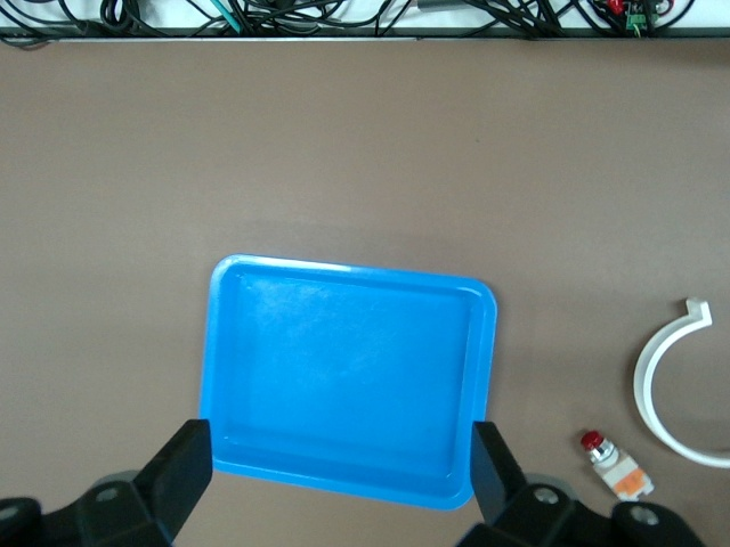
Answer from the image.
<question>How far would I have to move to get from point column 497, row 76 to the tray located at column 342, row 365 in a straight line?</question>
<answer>~386 mm.</answer>
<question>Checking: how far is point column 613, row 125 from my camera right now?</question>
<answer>~495 mm.</answer>
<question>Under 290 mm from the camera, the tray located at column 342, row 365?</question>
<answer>No.</answer>
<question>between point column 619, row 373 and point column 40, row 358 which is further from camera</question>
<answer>Point column 40, row 358.</answer>
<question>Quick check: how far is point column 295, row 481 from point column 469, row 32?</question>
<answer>~565 mm.</answer>
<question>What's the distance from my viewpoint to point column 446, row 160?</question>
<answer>~518 mm.</answer>
